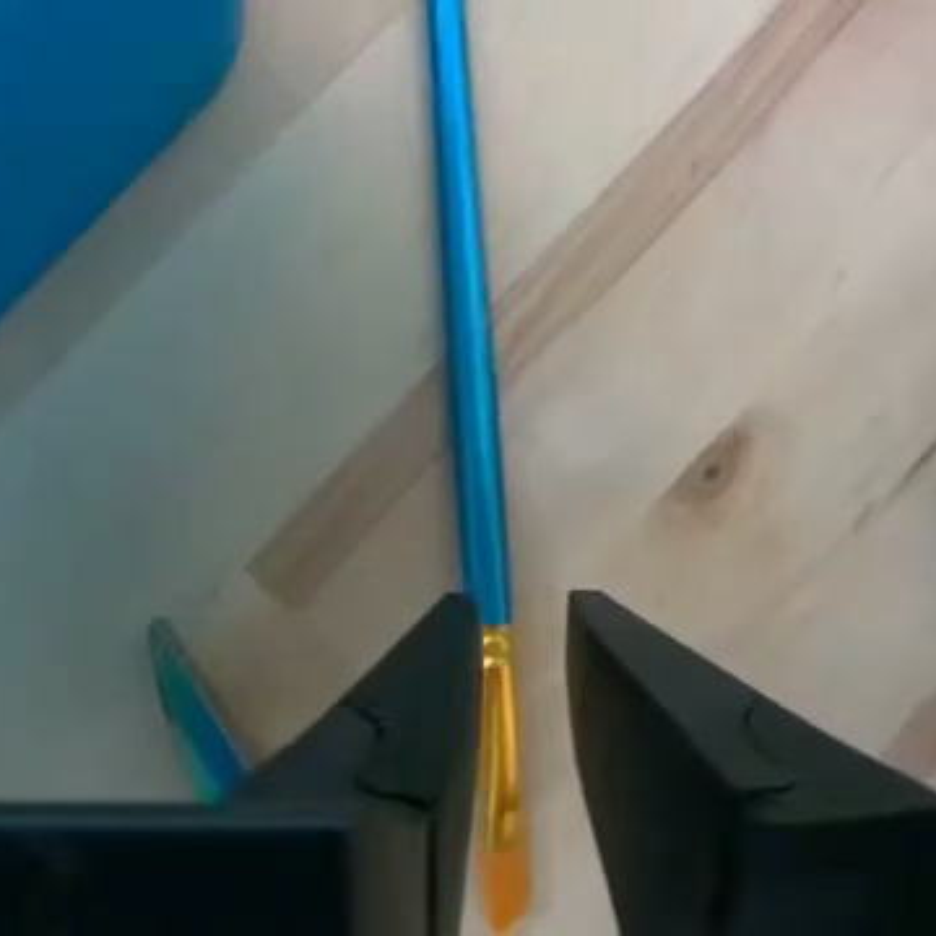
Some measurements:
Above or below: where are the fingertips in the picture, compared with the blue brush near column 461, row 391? below
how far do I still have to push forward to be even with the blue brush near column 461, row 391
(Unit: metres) 0.038 m
